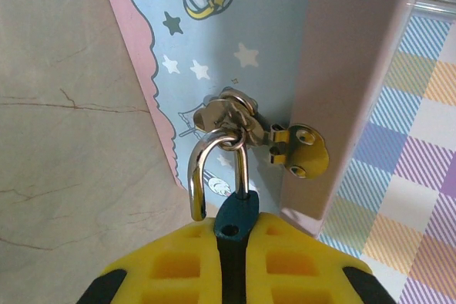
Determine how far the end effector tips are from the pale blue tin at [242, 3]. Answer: about 66 mm
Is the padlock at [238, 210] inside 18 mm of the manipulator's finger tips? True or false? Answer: true
